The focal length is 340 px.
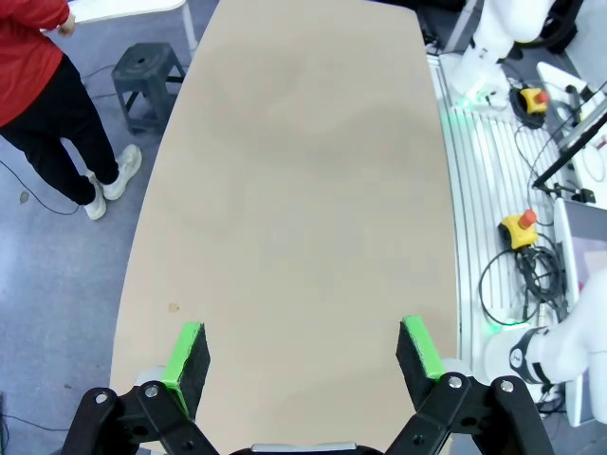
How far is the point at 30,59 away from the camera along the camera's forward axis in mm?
706

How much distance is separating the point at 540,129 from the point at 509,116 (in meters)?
0.138

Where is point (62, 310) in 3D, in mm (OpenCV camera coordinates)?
(-1162, 373, 1357)

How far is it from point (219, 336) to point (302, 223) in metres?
0.243

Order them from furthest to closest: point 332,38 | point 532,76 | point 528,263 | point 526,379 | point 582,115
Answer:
1. point 532,76
2. point 582,115
3. point 332,38
4. point 528,263
5. point 526,379

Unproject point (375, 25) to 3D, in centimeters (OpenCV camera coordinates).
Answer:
(20.7, -58.8, 83.3)

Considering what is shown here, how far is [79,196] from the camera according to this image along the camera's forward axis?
1358 millimetres

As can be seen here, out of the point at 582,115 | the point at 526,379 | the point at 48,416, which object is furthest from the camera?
the point at 48,416

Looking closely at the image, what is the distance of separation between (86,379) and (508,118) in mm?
1976

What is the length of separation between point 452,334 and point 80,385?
61.16 inches

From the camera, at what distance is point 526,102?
921 millimetres

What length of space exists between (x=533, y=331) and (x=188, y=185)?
28.85 inches

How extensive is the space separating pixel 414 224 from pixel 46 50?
117.2 cm

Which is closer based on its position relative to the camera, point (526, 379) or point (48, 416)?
point (526, 379)

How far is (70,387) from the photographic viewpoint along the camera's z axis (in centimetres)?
123.6

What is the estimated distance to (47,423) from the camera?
1154mm

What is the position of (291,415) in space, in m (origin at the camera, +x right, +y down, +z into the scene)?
(-0.016, 0.291, 0.498)

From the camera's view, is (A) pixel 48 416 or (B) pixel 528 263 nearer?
(B) pixel 528 263

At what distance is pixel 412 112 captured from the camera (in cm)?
72.2

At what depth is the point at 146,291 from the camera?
0.555 metres

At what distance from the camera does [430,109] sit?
0.730 m

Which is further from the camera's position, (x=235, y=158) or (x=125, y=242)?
(x=125, y=242)

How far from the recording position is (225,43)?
77.9 cm
